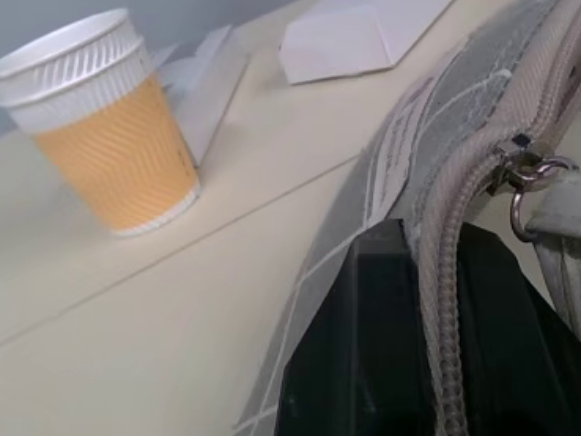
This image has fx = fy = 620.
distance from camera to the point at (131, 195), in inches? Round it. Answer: approximately 12 in
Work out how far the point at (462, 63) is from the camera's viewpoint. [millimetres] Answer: approximately 112 mm
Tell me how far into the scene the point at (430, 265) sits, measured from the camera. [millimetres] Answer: approximately 70 mm
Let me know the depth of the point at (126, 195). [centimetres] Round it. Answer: approximately 32 cm
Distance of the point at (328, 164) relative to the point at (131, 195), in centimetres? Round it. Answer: approximately 10 cm
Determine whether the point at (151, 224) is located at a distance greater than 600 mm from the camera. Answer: no
